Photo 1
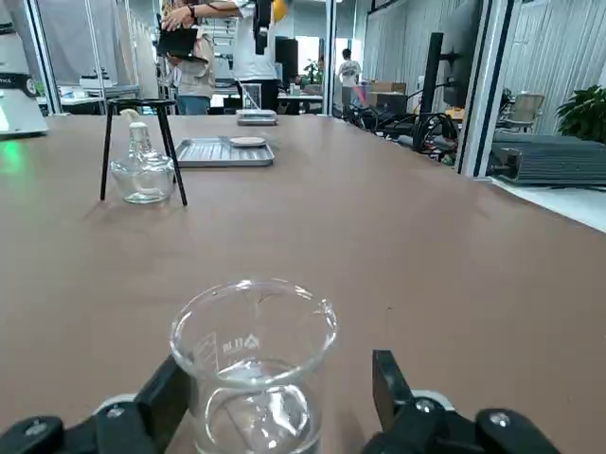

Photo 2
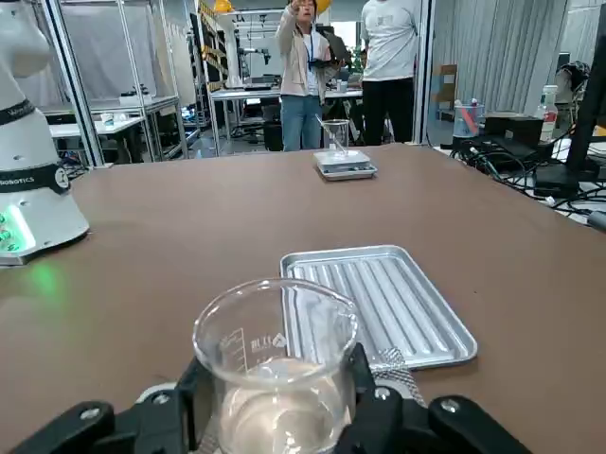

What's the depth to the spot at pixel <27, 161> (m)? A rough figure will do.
0.59 m.
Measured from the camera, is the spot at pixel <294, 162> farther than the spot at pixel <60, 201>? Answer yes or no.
Yes.
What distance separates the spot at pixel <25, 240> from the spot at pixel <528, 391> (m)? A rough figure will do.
0.75 m.
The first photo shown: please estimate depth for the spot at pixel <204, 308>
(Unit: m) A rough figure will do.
0.14 m.
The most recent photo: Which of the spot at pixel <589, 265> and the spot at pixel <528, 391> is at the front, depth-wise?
The spot at pixel <528, 391>.
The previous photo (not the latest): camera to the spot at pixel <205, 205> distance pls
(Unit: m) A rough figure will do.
0.47 m.
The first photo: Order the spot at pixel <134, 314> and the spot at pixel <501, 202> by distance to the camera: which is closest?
The spot at pixel <134, 314>.
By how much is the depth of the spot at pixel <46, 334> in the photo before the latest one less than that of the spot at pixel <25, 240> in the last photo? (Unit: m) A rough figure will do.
0.39 m.
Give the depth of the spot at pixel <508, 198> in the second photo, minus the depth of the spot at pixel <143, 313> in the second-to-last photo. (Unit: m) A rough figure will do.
0.55 m.
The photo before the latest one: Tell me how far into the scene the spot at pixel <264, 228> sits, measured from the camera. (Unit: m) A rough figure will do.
0.40 m.
